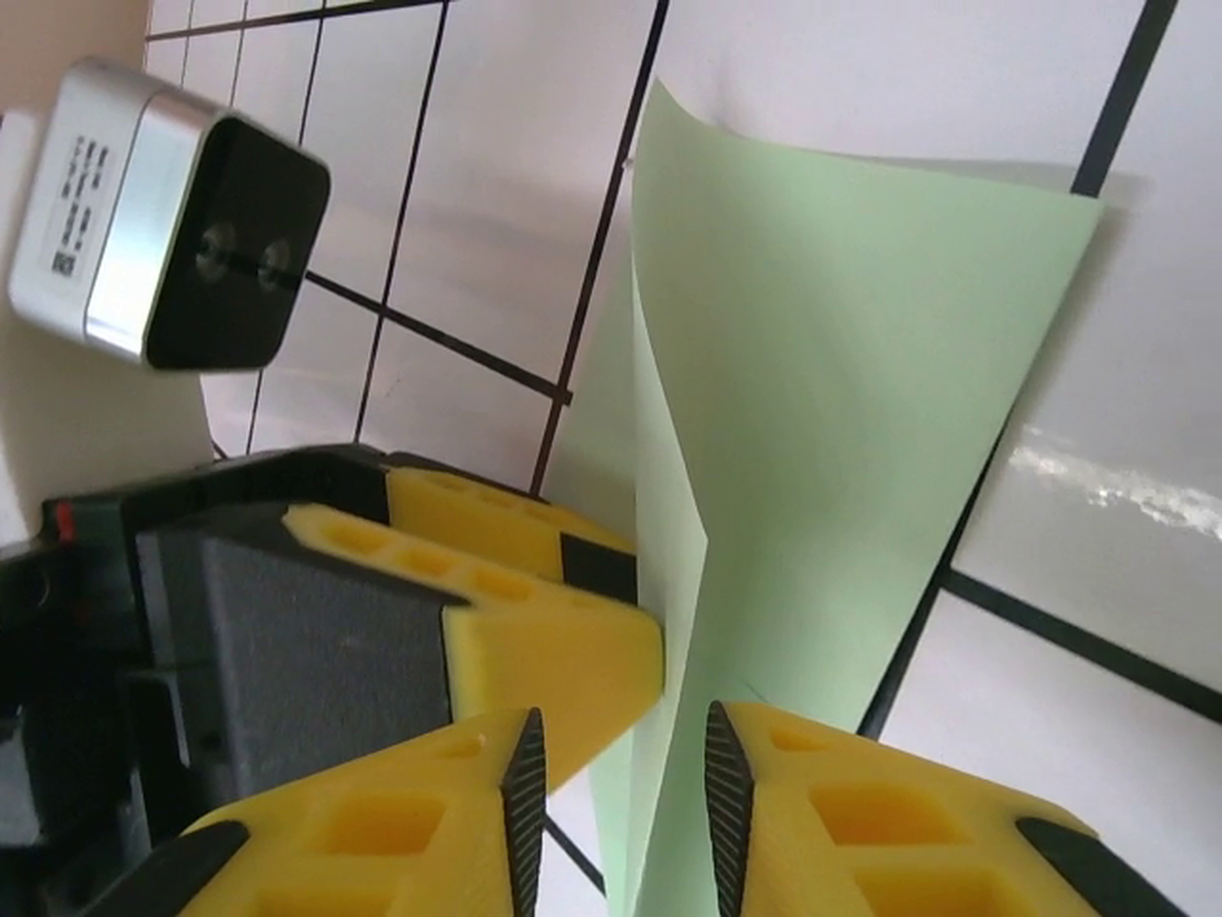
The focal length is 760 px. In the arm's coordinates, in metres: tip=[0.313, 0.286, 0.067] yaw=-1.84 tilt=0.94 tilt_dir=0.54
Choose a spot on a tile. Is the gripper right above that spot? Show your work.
Tile: pixel (999, 705)
Where the gripper would land: (849, 688)
Gap right in the picture: about 0.025 m
Gap up in the picture: about 0.001 m
Picture right, in the arm's axes = (cos(yaw), sin(yaw)) = (cos(-1.84), sin(-1.84)) = (-0.266, -0.964)
Picture up, in the arm's axes = (-sin(yaw), cos(yaw)) = (0.964, -0.266)
Move = gap right * picture right + gap up * picture up = 0.025 * (-0.266, -0.964) + 0.001 * (0.964, -0.266) = (-0.006, -0.024) m
Target = tip + move = (0.313, 0.286) + (-0.006, -0.024) = (0.307, 0.262) m
Distance to move = sqrt((-0.006)^2 + (-0.024)^2) = 0.025 m
Lined up (within 0.02 m)? 0.025 >= 0.02, so no
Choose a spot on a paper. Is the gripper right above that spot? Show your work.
Paper: pixel (846, 314)
Where the gripper would land: (849, 688)
Gap right in the picture: about 0.006 m
Gap up in the picture: about 0.066 m
Picture right, in the arm's axes = (cos(yaw), sin(yaw)) = (cos(-1.84), sin(-1.84)) = (-0.266, -0.964)
Picture up, in the arm's axes = (-sin(yaw), cos(yaw)) = (0.964, -0.266)
Move = gap right * picture right + gap up * picture up = 0.006 * (-0.266, -0.964) + 0.066 * (0.964, -0.266) = (0.062, -0.023) m
Target = tip + move = (0.313, 0.286) + (0.062, -0.023) = (0.375, 0.263) m
Distance to move = sqrt(0.062^2 + (-0.023)^2) = 0.066 m
Lined up (within 0.02 m)? 0.066 >= 0.02, so no
